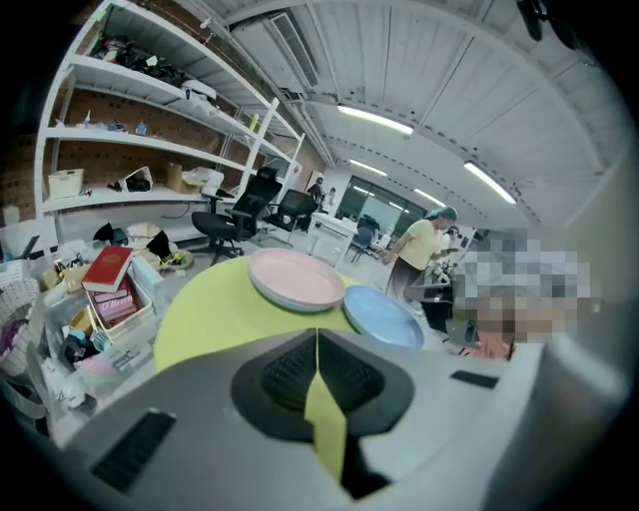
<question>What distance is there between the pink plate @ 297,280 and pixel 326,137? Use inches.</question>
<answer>197.2 in</answer>
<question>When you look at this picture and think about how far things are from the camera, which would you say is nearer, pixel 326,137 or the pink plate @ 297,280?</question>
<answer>the pink plate @ 297,280</answer>
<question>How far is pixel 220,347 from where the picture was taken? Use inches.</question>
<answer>6.4 in</answer>
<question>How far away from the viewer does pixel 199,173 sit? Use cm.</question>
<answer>121.8 cm</answer>
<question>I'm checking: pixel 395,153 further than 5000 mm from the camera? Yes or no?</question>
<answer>no</answer>
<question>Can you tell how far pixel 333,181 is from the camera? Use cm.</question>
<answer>506.0 cm</answer>
